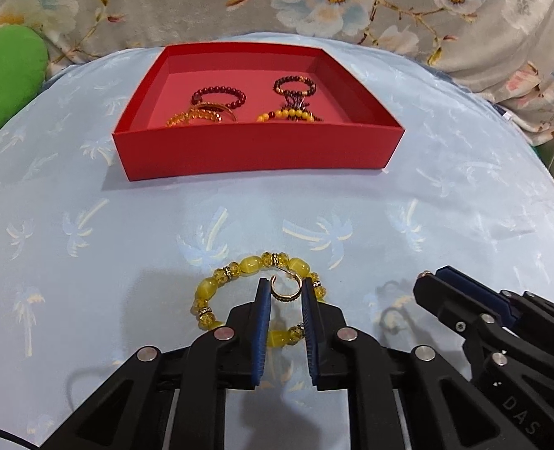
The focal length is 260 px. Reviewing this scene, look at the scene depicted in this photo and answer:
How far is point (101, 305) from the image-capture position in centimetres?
12.8

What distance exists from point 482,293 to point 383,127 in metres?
0.150

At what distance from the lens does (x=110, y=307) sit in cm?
12.9

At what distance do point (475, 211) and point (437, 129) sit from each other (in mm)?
173

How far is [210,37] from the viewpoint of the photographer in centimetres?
42.1

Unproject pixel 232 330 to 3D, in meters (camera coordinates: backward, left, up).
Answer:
(-0.082, 0.015, -0.036)

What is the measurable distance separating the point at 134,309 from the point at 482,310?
7.41 inches

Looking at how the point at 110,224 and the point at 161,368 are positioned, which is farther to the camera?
the point at 110,224

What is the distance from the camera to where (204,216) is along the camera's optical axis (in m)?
0.176

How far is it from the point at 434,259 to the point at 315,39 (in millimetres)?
474

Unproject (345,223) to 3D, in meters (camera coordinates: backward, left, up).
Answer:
(-0.187, -0.052, 0.001)

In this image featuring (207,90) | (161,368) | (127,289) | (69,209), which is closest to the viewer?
(161,368)

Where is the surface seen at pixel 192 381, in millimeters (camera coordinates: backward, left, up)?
(-57, 23, -42)

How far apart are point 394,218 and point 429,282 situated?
3.54 inches

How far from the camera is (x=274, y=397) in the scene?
0.382ft

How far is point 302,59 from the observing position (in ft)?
1.107

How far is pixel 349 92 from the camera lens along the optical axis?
0.275 meters

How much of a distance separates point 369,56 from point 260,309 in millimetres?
500

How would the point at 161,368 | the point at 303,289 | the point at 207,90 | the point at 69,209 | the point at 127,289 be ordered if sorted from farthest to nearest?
the point at 207,90 > the point at 69,209 > the point at 127,289 > the point at 303,289 > the point at 161,368

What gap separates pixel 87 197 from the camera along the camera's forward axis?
0.169 meters

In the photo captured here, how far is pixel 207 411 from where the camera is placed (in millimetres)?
48

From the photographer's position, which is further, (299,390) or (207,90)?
(207,90)

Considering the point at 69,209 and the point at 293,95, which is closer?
the point at 69,209
